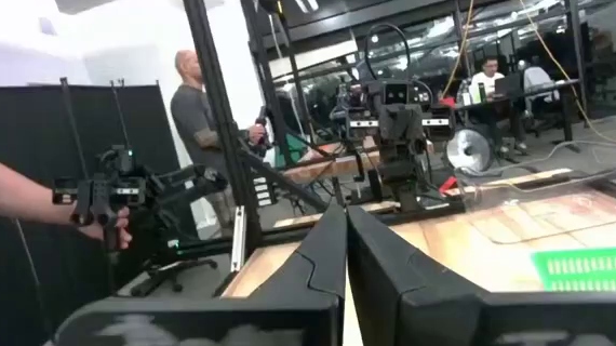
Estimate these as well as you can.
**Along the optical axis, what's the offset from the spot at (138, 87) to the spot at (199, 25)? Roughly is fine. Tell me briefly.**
Looks like -2.4 m.

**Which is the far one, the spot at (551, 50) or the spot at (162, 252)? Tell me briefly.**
The spot at (551, 50), by depth.

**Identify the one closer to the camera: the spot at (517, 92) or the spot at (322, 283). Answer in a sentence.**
It's the spot at (322, 283).

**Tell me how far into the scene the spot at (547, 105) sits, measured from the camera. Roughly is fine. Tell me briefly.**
Roughly 4.6 m from the viewpoint.

